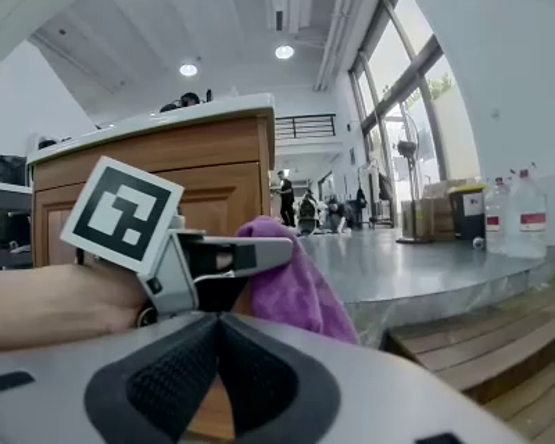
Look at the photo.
the spot at <233, 164> camera range (mm) ... 305
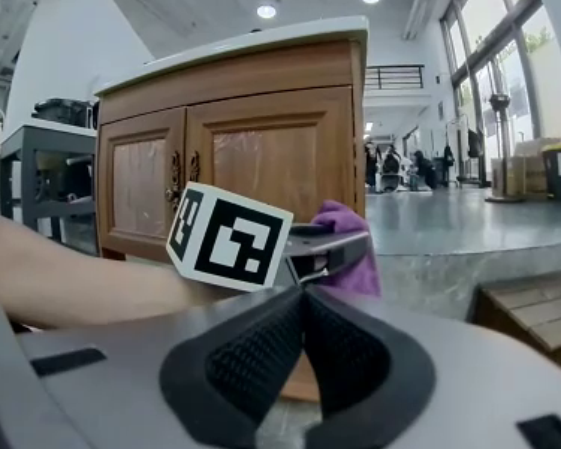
the spot at <231, 154> camera range (mm) ... 338
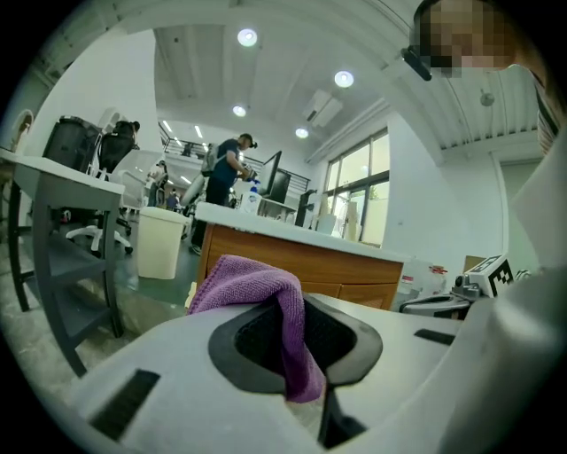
the spot at <217, 191> camera range (mm) ... 1381
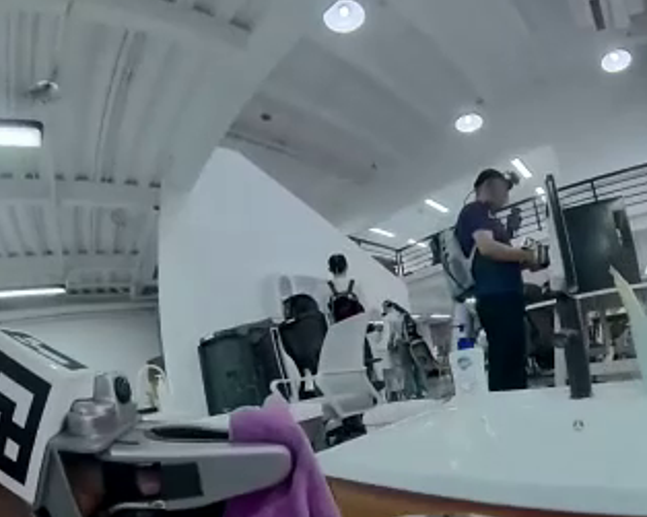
the spot at <441, 198> camera range (mm) ... 7354
